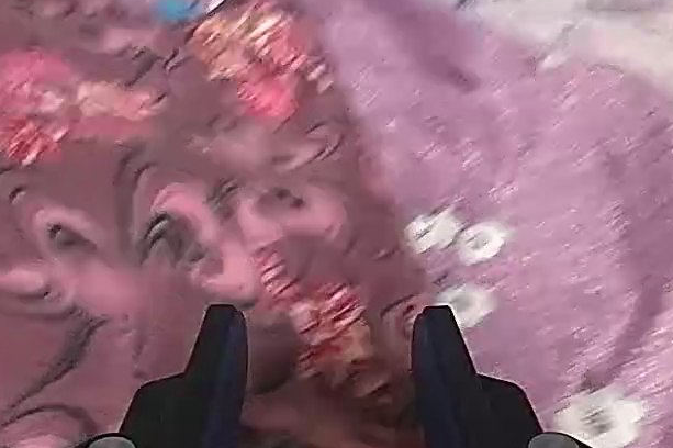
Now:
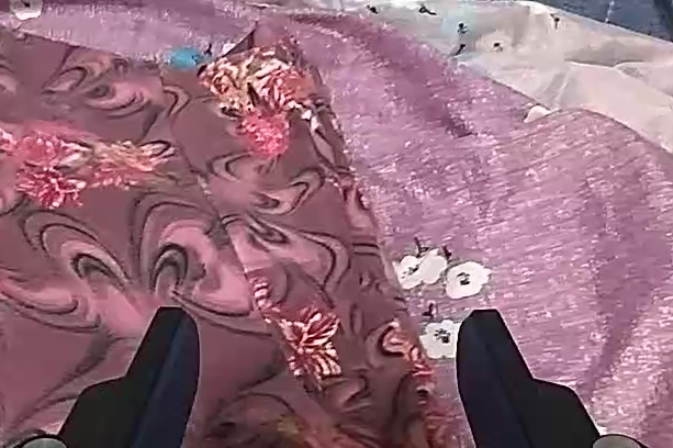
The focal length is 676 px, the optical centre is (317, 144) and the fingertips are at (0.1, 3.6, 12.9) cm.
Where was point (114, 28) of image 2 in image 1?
out of view
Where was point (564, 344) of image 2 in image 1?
[591, 311]
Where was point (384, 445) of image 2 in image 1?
out of view
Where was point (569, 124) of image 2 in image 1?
[581, 77]
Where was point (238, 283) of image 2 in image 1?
[243, 264]
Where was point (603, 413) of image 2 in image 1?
[636, 386]
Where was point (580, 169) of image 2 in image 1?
[595, 124]
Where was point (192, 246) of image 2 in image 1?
[189, 218]
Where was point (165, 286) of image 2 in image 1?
[157, 264]
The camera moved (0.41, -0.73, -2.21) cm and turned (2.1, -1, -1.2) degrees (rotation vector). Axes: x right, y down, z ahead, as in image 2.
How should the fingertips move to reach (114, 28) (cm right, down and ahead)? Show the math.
In image 1: out of view, so can't triangulate
Estimated depth ≈ 32.2 cm
Right of the camera ≈ -10.1 cm
Down from the camera ≈ -5.8 cm
From the fingertips = (right, down, depth) - fingertips = (-10.1, -5.8, 32.2) - (0.1, 3.6, 12.9) = (-10.2, -9.4, 19.3) cm
Between the fingers? no
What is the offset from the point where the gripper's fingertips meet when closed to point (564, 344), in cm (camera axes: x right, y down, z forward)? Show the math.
In image 1: (591, 311)
Lens distortion: large, but it has little effect on this depth
Without the rotation = (591, 311) rotated by (-2.1, 1, 1.2) degrees = (604, 345)
Shift in x = 604 - 564 = 40 px
Pixels from centre = 604 - 317 = 287 px
Depth = (focal length · move right - pixels from centre · move ahead) / shift = (676 · 0.41 - 287 · (-2.21)) / 40 = (277.16 - (-634.27)) / 40 = 911.43 / 40 = 22.8 cm
Right of the camera ≈ 9.0 cm
Down from the camera ≈ 7.3 cm
From the fingertips = (right, down, depth) - fingertips = (9.0, 7.3, 22.8) - (0.1, 3.6, 12.9) = (8.9, 3.7, 9.9) cm
Between the fingers? no
